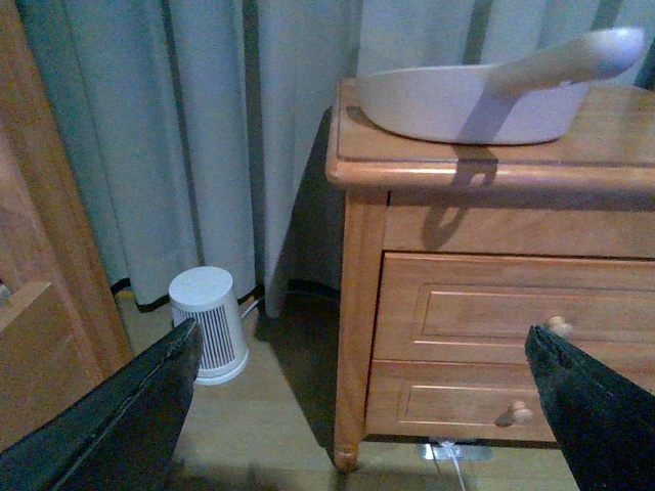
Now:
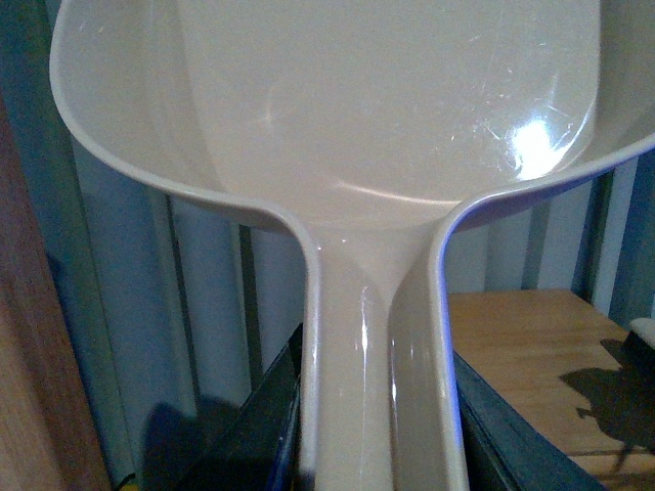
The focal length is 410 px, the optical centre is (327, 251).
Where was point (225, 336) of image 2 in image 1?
[231, 181]
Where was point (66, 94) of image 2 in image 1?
out of view
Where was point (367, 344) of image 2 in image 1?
out of view
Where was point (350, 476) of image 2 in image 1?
out of view
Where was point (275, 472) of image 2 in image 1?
on the gripper
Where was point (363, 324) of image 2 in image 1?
out of view
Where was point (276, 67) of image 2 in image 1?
out of view
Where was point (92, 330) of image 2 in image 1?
[93, 168]
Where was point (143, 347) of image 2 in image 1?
[146, 189]
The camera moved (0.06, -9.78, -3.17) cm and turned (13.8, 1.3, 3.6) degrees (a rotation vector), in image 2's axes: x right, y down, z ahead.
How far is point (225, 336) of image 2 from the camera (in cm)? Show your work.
In image 1: (231, 181)
Lens distortion: small
With the camera's turn undone = (231, 181) rotated by (-13.8, -1.3, -3.6) degrees = (221, 287)
Disparity in y = 287 - 336 = -49 px
Pixels from centre = 287 - 251 = 36 px
Depth = (focal length * move down - pixels from centre * move ahead) / disparity = (410 * (-9.78) - 36 * (-3.17)) / (-49) = (-4009.8 - (-114.12)) / (-49) = -3895.68 / (-49) = 79.5 cm
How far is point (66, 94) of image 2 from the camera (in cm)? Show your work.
In image 1: out of view, so can't triangulate
Depth by eye ~ 13.1 cm
